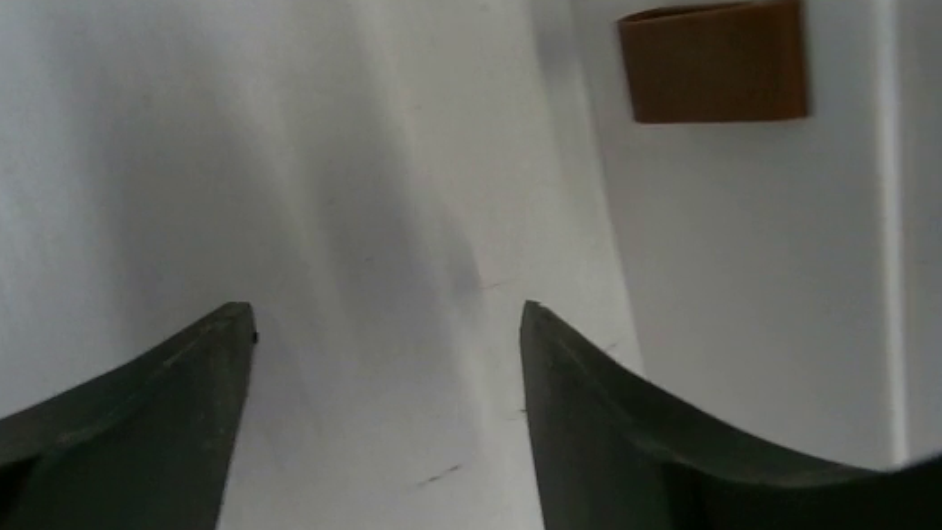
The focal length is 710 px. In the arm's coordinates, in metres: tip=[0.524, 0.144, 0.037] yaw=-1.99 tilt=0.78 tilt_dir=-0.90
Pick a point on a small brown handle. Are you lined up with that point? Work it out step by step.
Small brown handle: pixel (715, 58)
Where the gripper would land if lowered vertically: (363, 302)
Error right in the picture ≈ 0.044 m
Error up in the picture ≈ 0.054 m
Picture right, in the arm's axes = (cos(yaw), sin(yaw)) = (cos(-1.99), sin(-1.99)) = (-0.407, -0.913)
Picture up, in the arm's axes = (-sin(yaw), cos(yaw)) = (0.913, -0.407)
Move = error right * picture right + error up * picture up = 0.044 * (-0.407, -0.913) + 0.054 * (0.913, -0.407) = (0.031, -0.062) m
New position = tip + move = (0.524, 0.144) + (0.031, -0.062) = (0.555, 0.082) m
Distance to move = sqrt(0.031^2 + (-0.062)^2) = 0.069 m
Lined up (within 0.02 m)? 0.069 >= 0.02, so no
